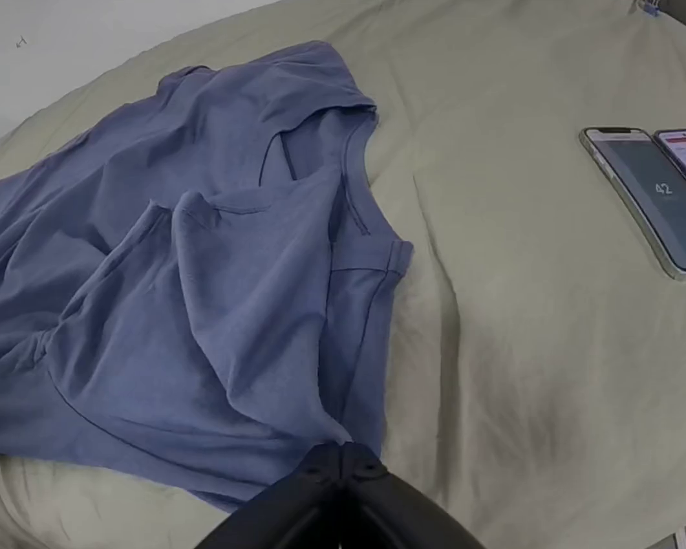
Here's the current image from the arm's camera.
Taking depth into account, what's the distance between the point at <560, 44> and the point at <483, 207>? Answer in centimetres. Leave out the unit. 32.8
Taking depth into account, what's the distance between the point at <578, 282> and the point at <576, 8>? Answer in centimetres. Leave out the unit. 53.2
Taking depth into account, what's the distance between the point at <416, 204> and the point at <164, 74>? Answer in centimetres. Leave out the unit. 56.2
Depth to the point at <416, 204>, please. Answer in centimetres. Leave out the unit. 23.1
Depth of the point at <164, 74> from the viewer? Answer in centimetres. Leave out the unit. 53.5
